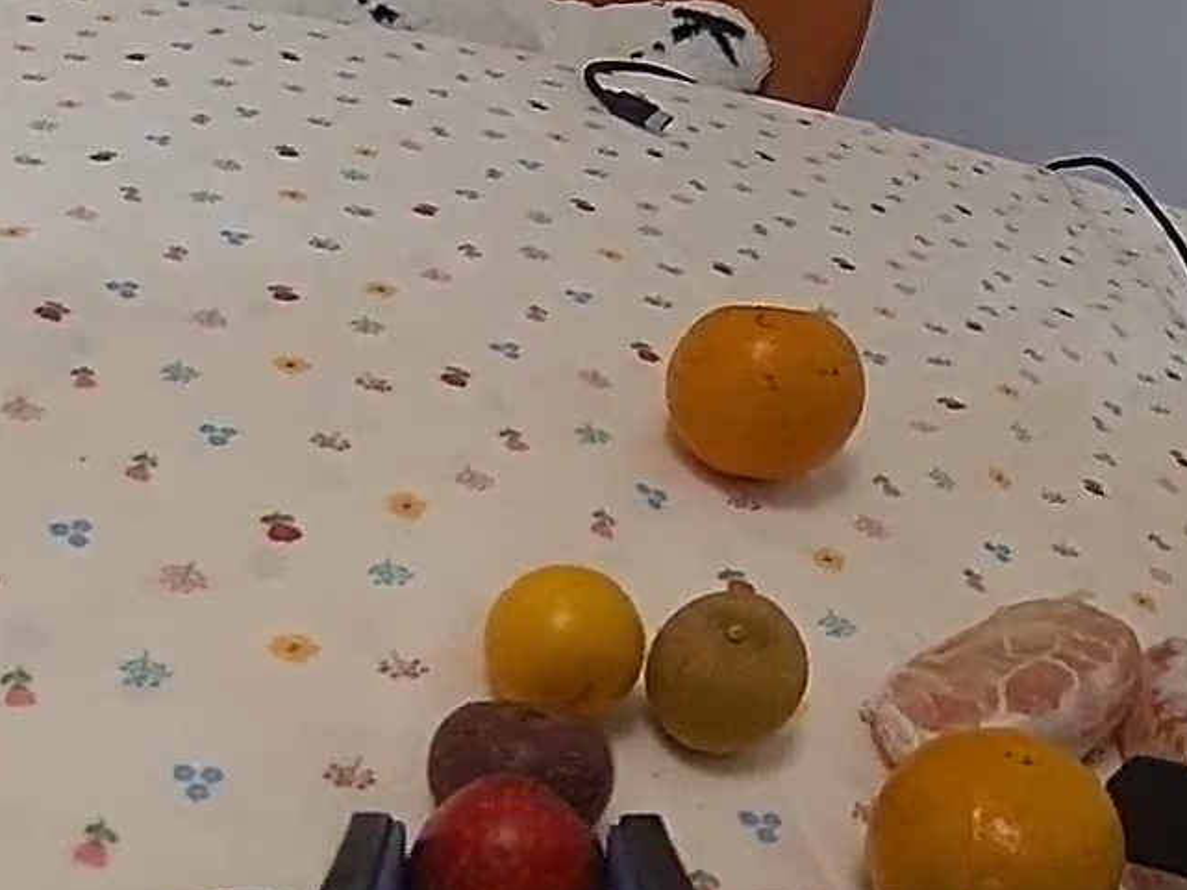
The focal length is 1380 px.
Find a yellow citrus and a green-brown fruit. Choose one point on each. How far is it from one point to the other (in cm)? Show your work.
Yellow citrus: pixel (563, 639), depth: about 21.2 cm
Green-brown fruit: pixel (726, 676), depth: about 21.5 cm
Gap across the image: about 2.7 cm
Depth gap = 21.5 - 21.2 = 0.3 cm
Total distance = sqrt(gap across the image^2 + depth gap^2) = sqrt(2.7^2 + 0.3^2) = 2.7 cm
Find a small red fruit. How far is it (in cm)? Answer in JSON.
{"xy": [508, 874], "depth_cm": 14.7}
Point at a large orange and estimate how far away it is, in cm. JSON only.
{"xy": [995, 837], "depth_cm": 18.4}
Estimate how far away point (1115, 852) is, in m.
0.19
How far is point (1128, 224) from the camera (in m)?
0.58
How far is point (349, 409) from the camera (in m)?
0.28
